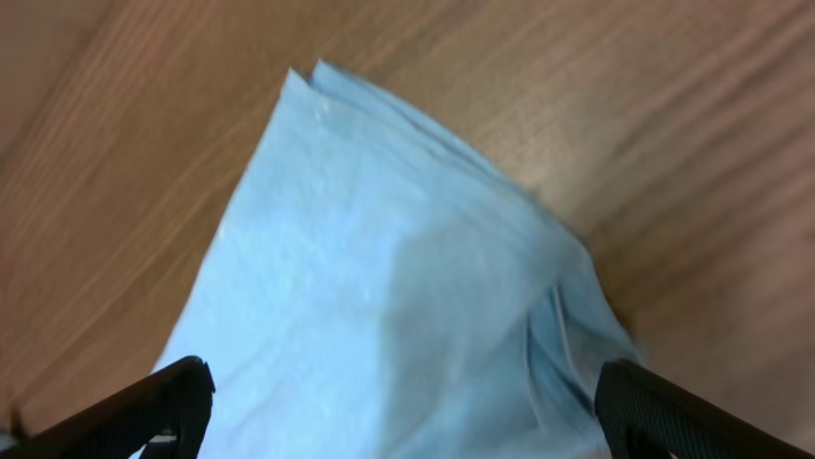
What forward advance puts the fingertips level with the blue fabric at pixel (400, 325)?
8.5 centimeters
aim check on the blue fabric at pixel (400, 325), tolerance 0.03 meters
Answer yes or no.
no
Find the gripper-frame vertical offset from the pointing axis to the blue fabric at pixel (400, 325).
down: 5.0 centimeters
